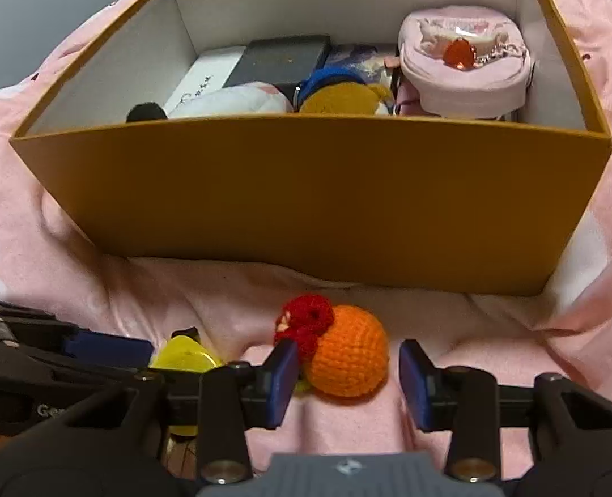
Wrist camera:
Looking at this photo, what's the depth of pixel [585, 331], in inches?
6.6 inches
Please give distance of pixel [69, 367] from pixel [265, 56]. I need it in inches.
11.0 inches
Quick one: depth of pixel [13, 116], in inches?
12.3 inches
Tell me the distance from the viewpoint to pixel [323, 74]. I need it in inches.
9.9 inches
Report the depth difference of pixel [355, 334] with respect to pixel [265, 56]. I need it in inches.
-5.7 inches
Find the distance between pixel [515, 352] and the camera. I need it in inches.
7.6 inches
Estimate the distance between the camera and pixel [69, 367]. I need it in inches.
5.8 inches
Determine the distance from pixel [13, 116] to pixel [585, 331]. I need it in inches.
18.1 inches
